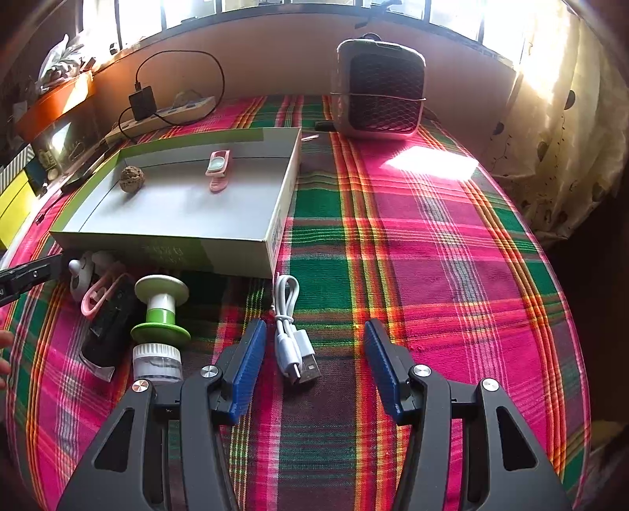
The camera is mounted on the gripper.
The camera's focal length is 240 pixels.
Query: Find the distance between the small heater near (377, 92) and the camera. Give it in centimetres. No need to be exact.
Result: I'd estimate 21 centimetres.
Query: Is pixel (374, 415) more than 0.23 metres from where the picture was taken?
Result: No.
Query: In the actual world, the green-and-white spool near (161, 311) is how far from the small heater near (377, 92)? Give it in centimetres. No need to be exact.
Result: It comes to 29 centimetres.
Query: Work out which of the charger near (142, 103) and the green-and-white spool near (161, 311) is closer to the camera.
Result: The green-and-white spool, by the look of it.
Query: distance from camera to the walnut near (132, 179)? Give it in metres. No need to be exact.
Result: Roughly 0.19 metres.
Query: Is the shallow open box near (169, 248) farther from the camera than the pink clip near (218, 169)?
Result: No.
